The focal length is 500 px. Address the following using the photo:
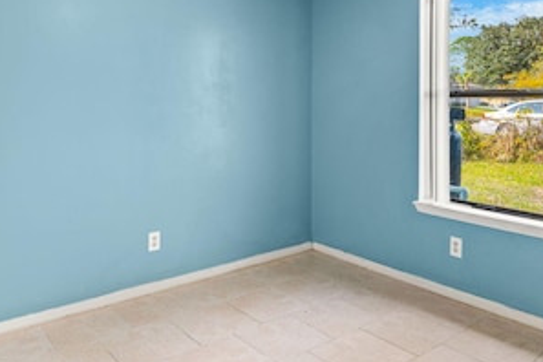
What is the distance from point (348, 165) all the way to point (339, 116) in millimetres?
404

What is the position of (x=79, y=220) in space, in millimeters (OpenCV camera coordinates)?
(-1167, 215, 3175)

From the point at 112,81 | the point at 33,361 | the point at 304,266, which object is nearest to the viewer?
the point at 33,361

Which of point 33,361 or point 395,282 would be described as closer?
point 33,361

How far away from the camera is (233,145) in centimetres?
385

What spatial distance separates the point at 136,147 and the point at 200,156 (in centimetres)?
50

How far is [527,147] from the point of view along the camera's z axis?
299cm

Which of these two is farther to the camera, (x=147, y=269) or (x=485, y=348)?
(x=147, y=269)

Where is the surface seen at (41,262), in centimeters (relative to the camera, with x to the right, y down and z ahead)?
(-134, 45, 308)

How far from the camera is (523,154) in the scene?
3.02 metres

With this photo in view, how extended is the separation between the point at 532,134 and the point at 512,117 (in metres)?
0.16

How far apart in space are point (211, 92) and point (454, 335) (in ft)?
7.27

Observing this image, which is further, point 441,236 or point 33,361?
point 441,236

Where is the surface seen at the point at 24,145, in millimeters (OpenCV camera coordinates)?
(-1409, -222, 2916)

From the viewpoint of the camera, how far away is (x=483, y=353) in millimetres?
2694

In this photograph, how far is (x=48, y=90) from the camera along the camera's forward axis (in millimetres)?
2937

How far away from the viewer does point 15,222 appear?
116 inches

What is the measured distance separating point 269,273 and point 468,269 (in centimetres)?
141

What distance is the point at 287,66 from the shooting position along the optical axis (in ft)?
13.4

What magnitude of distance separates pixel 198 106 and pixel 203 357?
1.68 meters

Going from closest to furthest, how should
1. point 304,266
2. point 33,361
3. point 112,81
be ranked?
1. point 33,361
2. point 112,81
3. point 304,266

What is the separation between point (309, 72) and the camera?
4222 mm

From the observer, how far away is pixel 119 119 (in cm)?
325
